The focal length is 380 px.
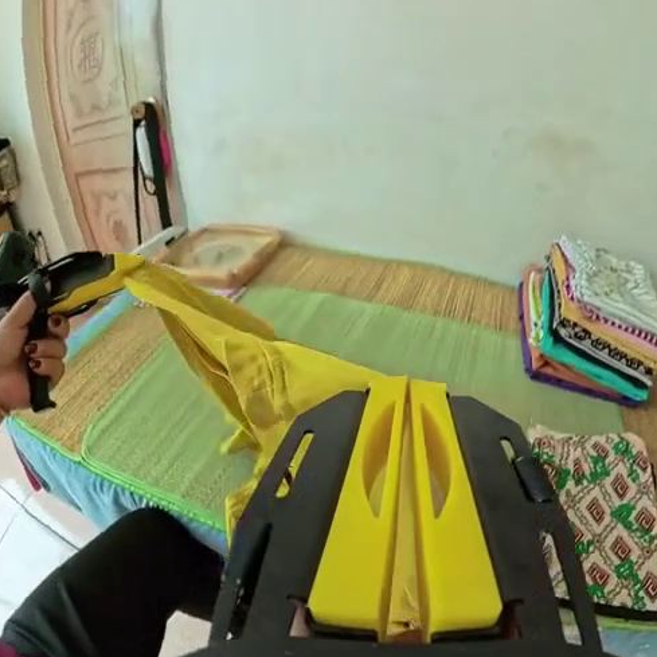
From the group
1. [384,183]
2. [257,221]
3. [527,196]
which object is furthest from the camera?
[257,221]

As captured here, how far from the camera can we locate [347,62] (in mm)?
940

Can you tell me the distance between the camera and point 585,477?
55.3 cm

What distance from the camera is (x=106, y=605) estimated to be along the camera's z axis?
1.283ft

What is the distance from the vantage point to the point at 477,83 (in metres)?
0.843

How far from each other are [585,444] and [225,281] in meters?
1.015

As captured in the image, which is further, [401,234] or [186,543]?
[401,234]

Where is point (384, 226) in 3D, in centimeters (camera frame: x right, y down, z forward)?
(17.1, -32.8, 118.3)

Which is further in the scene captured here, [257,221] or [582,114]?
[257,221]

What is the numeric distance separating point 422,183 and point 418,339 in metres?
0.481

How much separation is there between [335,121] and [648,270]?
104.3 cm

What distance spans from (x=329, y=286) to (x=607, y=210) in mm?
843

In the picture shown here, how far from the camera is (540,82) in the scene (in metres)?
0.770

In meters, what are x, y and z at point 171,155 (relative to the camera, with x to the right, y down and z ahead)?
(-0.609, -0.661, 1.331)

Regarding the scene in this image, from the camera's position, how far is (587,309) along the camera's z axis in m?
0.665

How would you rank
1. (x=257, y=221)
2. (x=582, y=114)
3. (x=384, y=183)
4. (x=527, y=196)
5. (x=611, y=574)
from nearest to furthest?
(x=611, y=574)
(x=582, y=114)
(x=527, y=196)
(x=384, y=183)
(x=257, y=221)

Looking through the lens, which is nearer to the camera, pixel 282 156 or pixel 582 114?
pixel 582 114

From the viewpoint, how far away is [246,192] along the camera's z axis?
130.6cm

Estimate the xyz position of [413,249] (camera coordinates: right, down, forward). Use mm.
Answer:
(265, -260, 1190)

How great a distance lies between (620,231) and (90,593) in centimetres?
142.7

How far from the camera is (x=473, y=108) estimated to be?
88.5 cm

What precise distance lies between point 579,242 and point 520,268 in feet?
0.750

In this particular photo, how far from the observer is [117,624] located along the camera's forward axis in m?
0.378
